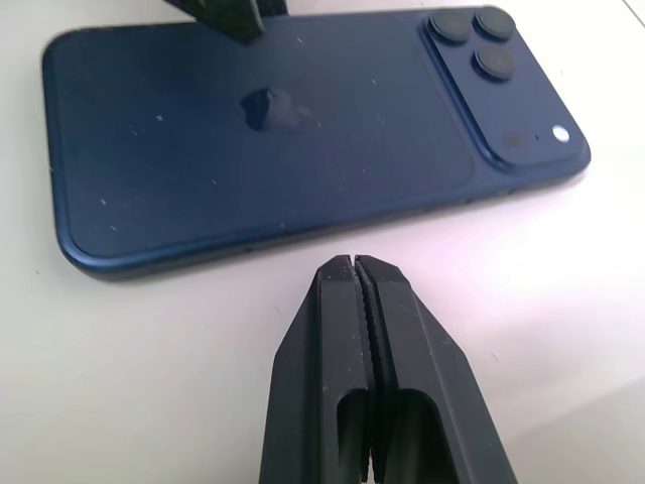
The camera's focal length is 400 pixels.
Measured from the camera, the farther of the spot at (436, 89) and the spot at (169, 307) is the spot at (436, 89).
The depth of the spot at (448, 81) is 14.1 centimeters.
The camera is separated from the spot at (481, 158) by 12.9 centimeters.
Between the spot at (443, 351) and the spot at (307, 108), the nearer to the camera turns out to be the spot at (443, 351).
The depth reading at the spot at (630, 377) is 11.4 centimeters.
